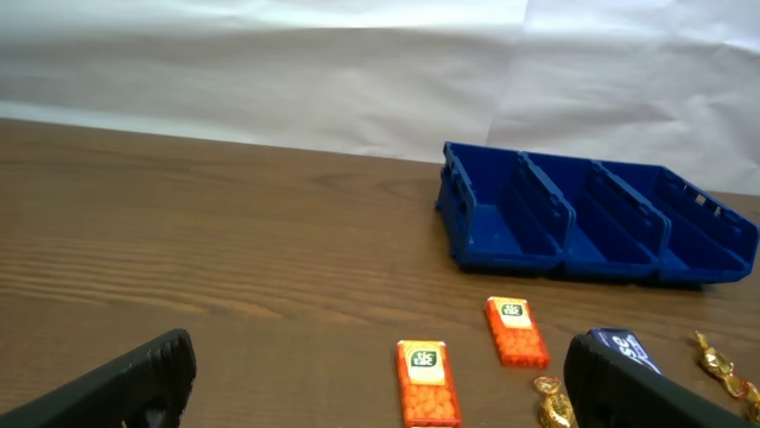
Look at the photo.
To be in line with the orange box seen at (429, 392), the fingertips should slide 32 mm to the right.
Relative to the gripper, the gold-wrapped candy seen at (544, 385) is on the right.
Moving straight along its axis, the tool tip reaches the level of the orange box seen at (429, 392) after 112 mm.
In the camera picture, the vertical way to aim at the gold-wrapped candy seen at (544, 385) is down.
To center on the blue plastic tray seen at (568, 215), the arm must translate right.
The axial distance from the jaws to the gold-wrapped candy seen at (544, 385) is 137 mm.
In the camera picture, the vertical way to aim at the orange box seen at (429, 392) is down.
